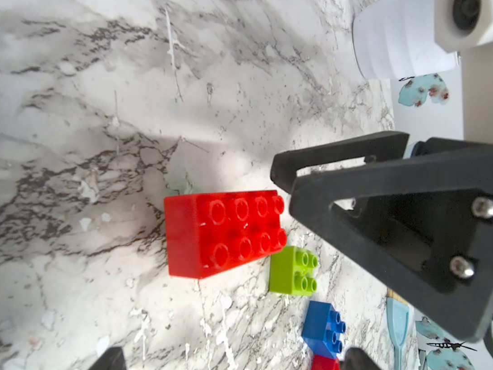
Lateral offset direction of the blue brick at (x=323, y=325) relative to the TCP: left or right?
right
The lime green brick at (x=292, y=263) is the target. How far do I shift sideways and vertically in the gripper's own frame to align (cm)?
4.2 cm right, 5.2 cm down
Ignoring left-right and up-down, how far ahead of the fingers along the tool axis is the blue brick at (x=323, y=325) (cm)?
~11.5 cm
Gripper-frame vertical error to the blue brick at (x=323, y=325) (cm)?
12.2 cm down
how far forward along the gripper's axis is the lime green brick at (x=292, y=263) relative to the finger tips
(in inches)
~4.1 in
